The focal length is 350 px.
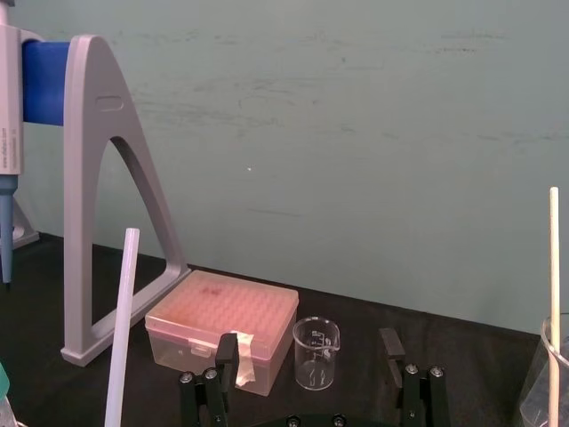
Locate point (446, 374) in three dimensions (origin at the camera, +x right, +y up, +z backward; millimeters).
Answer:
(144, -141, -315)

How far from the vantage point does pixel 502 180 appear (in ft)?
1.86

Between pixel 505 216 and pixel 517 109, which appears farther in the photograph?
pixel 505 216

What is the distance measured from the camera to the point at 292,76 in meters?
0.61

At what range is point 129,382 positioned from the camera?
11.83 inches

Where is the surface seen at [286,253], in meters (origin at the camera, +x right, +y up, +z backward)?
(-0.003, -0.075, -0.751)

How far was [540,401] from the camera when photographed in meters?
0.25

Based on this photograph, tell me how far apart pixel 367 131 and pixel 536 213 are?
0.31 m

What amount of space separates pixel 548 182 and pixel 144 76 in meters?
0.75

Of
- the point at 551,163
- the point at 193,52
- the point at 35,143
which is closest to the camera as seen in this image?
the point at 551,163

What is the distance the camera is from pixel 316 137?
2.091 feet

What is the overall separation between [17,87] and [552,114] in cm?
66.0

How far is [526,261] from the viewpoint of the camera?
1.974 feet

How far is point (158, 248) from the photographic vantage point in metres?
0.84

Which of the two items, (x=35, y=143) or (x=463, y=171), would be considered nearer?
(x=463, y=171)

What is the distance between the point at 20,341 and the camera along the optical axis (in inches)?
13.41

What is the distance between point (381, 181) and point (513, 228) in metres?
0.23

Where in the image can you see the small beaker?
(316, 353)
